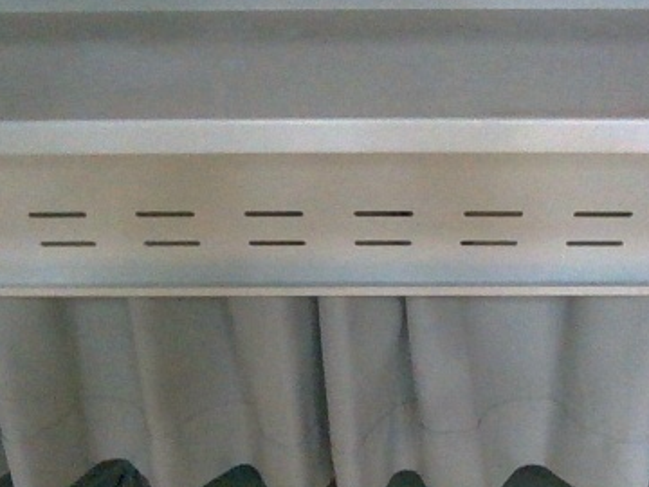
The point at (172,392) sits 0.739 m from the camera.
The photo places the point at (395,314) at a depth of 0.706 m.
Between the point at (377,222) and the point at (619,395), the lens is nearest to the point at (377,222).
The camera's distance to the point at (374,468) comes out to 0.748 m.
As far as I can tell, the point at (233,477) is 0.822 m from the camera.
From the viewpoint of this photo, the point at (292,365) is 0.718 m away.
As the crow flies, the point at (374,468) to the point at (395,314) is 0.175 m.
